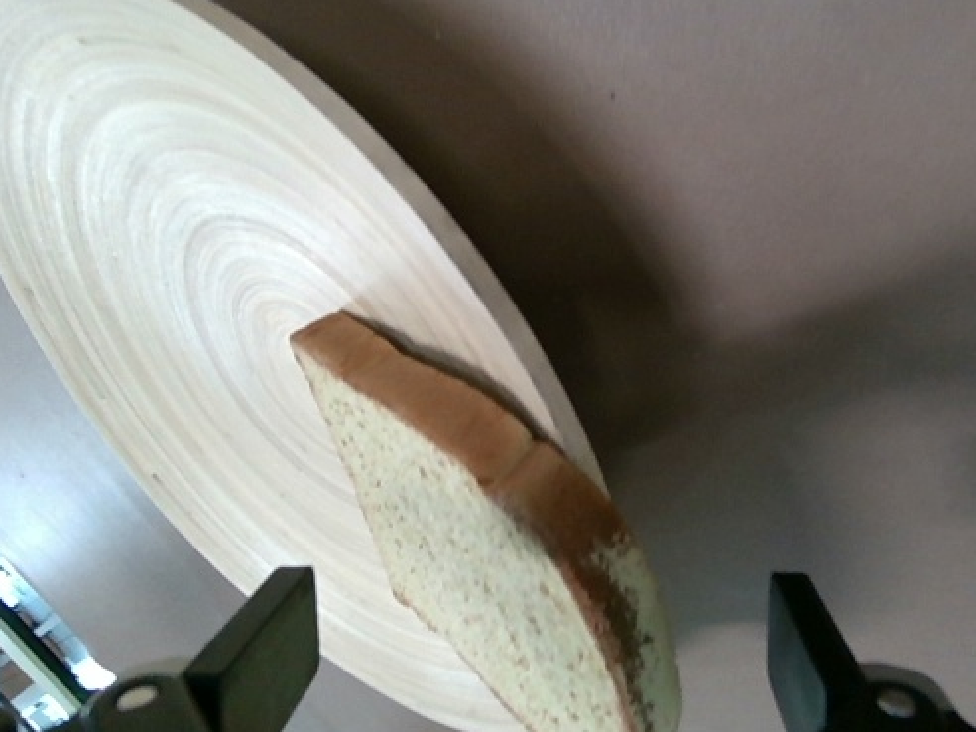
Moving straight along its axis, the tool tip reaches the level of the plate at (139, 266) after 14 cm.
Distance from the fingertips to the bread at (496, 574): 3 cm.
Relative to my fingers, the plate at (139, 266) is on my left.
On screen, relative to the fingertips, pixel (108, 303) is higher.
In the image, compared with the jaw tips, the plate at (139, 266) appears higher.
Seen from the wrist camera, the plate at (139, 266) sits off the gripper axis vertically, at 6 cm up.
